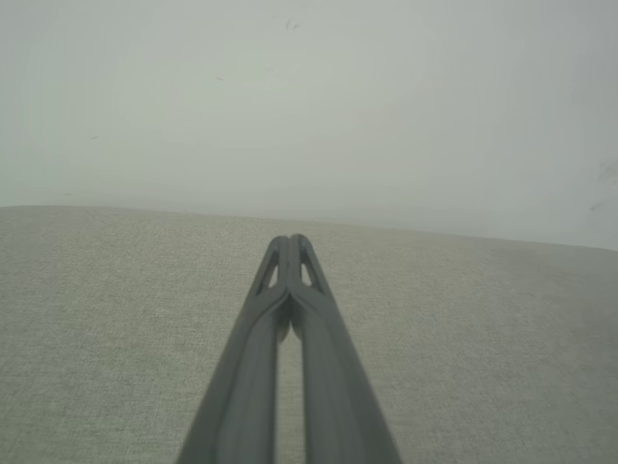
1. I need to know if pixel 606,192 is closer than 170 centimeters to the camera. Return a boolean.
True
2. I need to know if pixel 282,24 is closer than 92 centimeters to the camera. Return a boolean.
True
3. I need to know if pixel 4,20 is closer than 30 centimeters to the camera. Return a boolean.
False
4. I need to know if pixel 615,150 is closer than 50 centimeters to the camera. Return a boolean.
False
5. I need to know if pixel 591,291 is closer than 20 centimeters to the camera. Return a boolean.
False
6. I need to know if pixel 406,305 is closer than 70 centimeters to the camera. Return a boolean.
True
